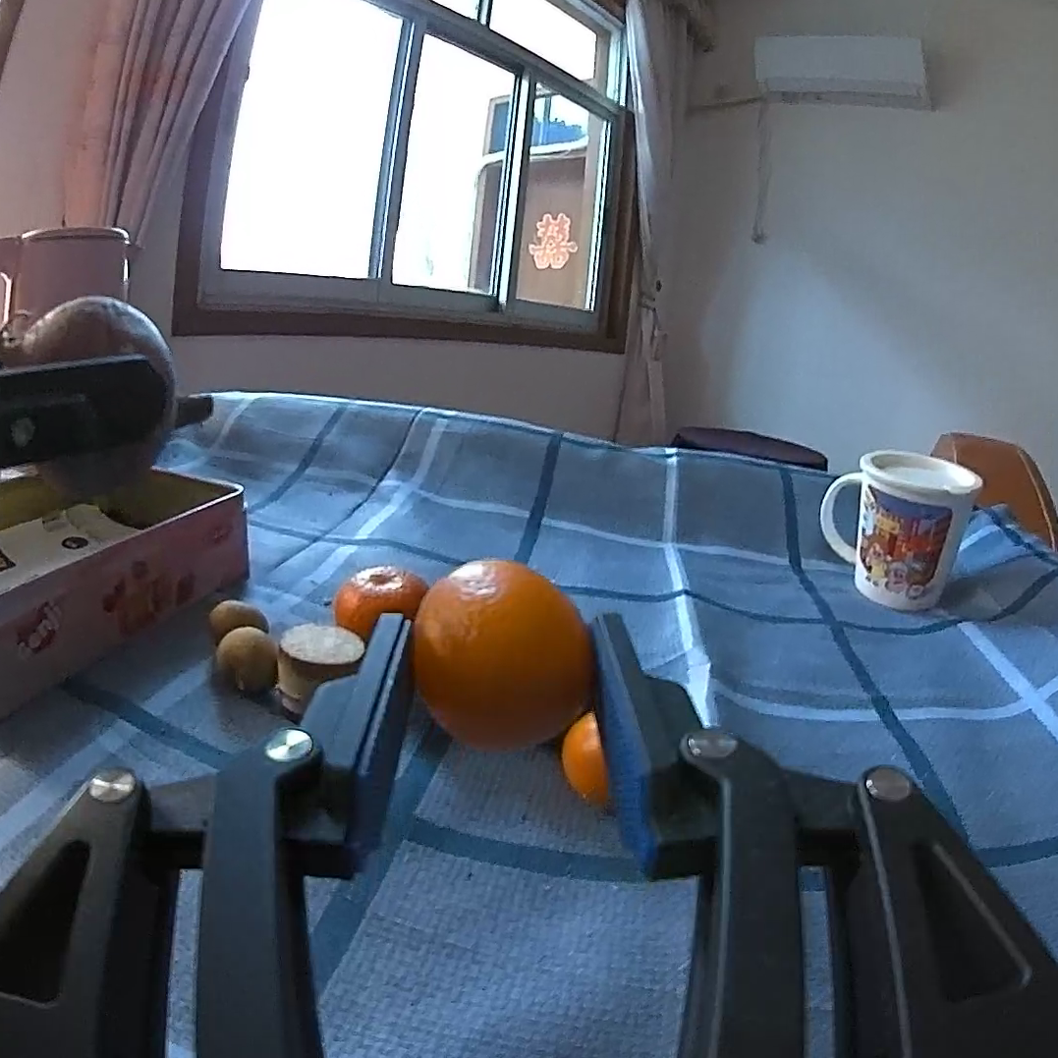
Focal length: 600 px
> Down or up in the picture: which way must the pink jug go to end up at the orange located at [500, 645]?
Down.
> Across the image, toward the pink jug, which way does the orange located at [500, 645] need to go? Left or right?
Left.
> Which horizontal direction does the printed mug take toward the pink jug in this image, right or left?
Left.
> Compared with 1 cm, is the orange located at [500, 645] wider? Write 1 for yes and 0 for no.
1
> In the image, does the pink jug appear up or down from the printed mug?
Up.
